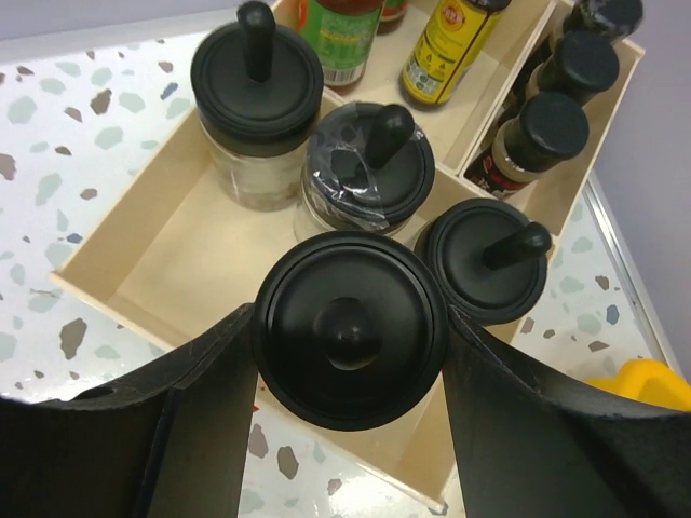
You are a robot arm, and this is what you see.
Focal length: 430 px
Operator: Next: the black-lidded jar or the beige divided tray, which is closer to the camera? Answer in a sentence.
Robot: The closer one is the black-lidded jar.
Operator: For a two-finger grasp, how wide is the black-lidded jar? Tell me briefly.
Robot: About 6.0 centimeters, judging by the image.
